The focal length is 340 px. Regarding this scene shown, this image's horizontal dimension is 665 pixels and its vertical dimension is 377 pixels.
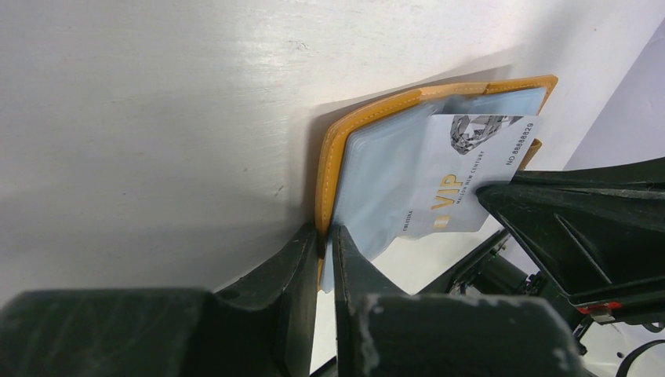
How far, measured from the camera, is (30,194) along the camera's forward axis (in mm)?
71

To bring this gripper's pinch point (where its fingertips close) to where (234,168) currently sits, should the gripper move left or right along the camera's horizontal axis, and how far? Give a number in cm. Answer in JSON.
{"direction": "left", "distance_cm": 2.7}

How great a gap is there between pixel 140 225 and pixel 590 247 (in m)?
0.205

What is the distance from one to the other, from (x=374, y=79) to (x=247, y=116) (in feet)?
0.174

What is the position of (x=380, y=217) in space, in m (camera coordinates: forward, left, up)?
(0.172, -0.022, -0.013)

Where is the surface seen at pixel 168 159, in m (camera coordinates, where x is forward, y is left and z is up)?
(0.087, 0.043, 0.008)

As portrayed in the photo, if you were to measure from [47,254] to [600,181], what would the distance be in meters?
0.222

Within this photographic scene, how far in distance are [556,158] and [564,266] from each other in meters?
0.389

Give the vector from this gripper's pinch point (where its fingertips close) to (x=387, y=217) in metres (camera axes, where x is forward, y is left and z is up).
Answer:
(0.028, -0.031, 0.003)

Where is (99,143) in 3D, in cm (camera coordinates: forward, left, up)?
(7.4, 5.2, 1.1)

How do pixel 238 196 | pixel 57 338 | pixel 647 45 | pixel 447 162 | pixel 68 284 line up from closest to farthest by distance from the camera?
pixel 57 338 < pixel 68 284 < pixel 238 196 < pixel 447 162 < pixel 647 45

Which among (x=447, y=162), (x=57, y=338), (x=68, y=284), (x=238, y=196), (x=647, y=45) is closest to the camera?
(x=57, y=338)

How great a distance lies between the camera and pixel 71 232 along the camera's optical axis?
0.080 m

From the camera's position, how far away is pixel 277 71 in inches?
3.77

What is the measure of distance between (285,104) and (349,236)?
51mm

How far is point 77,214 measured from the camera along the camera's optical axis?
0.079 m

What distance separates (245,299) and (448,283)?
0.411 meters

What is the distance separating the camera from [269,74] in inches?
3.70

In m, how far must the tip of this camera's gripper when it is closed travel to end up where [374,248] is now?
0.046

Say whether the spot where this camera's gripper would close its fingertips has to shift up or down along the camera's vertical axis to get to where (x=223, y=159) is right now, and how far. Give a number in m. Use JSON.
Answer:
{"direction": "up", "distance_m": 0.026}

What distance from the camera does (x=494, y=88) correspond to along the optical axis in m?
0.171

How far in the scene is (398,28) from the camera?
0.120 meters

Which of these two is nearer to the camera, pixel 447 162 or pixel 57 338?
pixel 57 338

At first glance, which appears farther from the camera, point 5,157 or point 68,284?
point 68,284

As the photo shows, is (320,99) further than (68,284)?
Yes

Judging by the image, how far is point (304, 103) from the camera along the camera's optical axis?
10.9 cm

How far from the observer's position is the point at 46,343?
0.100 feet
